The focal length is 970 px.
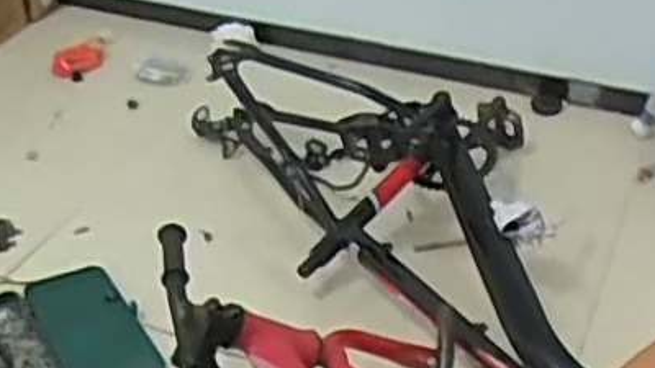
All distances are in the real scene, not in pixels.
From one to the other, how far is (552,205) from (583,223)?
5.9 cm

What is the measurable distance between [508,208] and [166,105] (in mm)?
735

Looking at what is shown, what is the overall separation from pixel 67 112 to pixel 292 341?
2.917ft

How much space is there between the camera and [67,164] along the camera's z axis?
1690 millimetres

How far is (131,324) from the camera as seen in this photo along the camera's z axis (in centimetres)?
138.2

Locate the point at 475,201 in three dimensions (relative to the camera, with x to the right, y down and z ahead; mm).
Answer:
(224, 27, 1470)

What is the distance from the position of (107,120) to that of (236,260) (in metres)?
0.418

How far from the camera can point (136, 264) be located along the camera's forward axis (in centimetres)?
155.9

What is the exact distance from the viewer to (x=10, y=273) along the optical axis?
142.6 cm

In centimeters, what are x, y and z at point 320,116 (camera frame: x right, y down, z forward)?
(-1.2, -11.1, 160.9)

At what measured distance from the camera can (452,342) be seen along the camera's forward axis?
1.171 m

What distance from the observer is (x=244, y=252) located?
1.516m

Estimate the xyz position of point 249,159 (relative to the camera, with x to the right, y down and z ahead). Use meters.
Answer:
(-0.131, -0.041, 1.633)

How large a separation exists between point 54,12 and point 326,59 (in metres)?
0.620

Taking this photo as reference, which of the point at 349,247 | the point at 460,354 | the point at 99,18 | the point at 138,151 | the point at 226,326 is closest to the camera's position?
the point at 226,326

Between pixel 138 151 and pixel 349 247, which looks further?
pixel 138 151

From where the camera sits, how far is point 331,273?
139.2 cm

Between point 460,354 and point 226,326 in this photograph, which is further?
point 460,354

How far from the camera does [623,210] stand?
5.060 feet

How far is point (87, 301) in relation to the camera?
4.530ft

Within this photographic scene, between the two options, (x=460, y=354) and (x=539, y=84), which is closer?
(x=460, y=354)

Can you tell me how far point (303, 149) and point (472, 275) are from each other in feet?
1.222

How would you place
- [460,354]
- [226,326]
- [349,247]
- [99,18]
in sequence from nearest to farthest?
[226,326] → [460,354] → [349,247] → [99,18]
